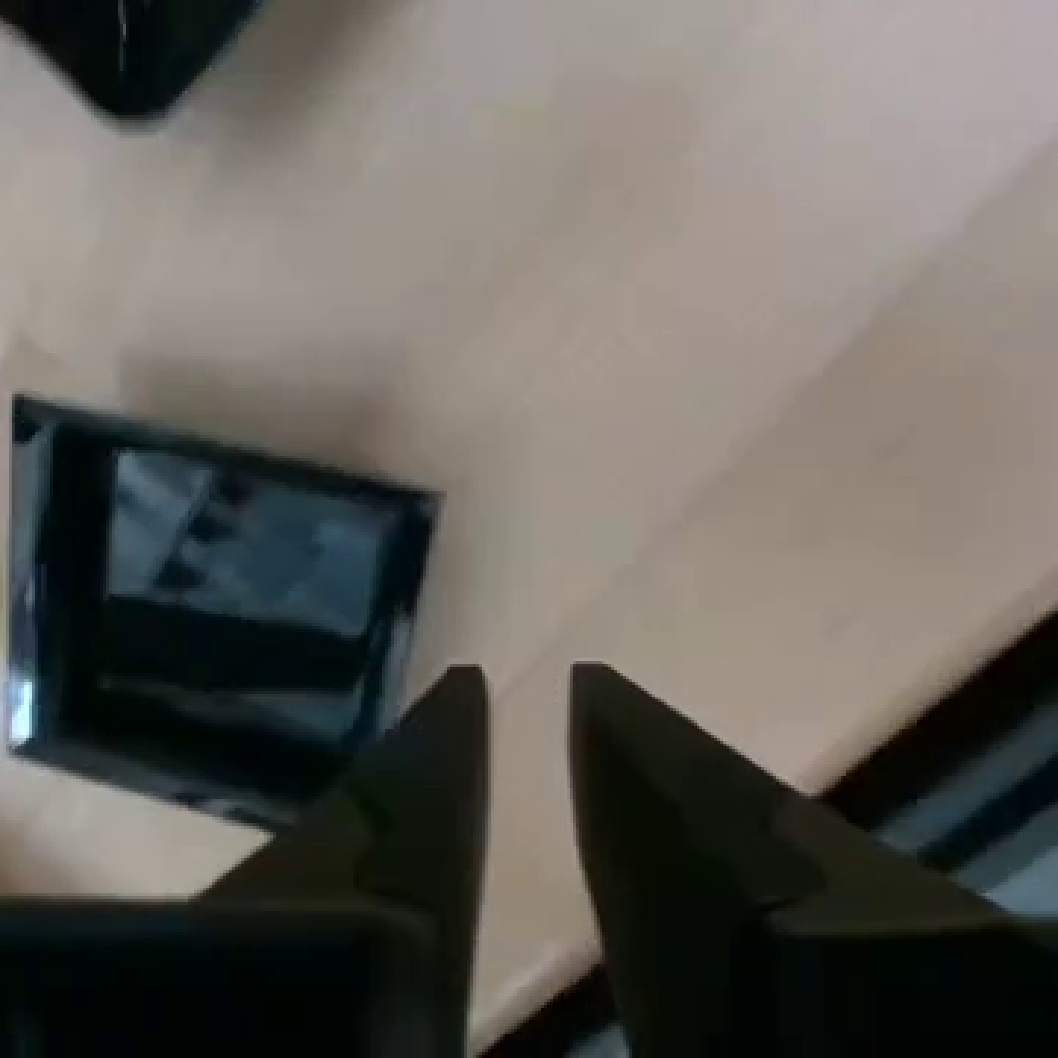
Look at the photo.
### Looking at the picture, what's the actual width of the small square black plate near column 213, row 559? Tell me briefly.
Around 0.063 m across.

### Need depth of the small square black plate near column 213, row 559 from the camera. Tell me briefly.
Maybe 0.148 m.

